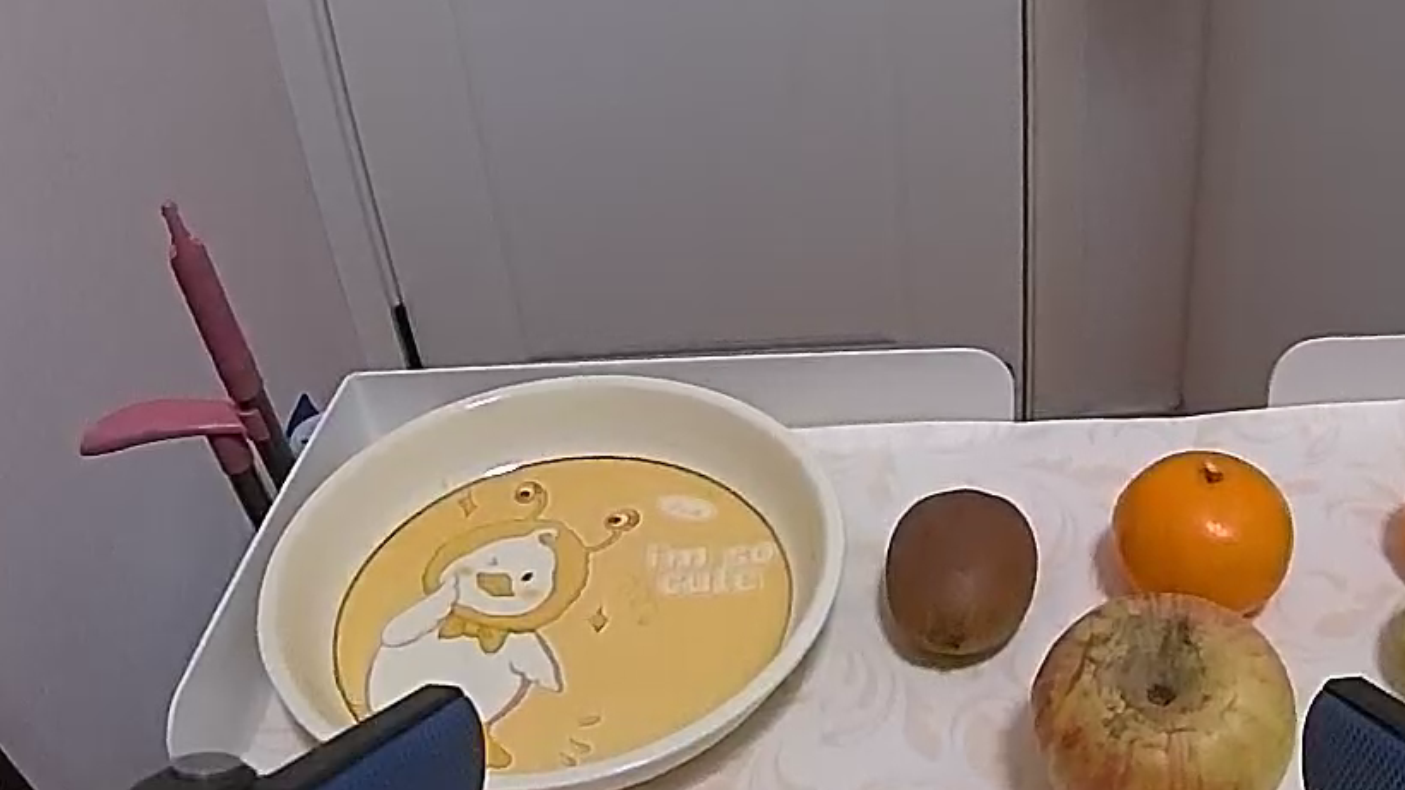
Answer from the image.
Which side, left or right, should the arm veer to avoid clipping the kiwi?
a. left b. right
a
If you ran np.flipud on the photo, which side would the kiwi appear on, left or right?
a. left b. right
b
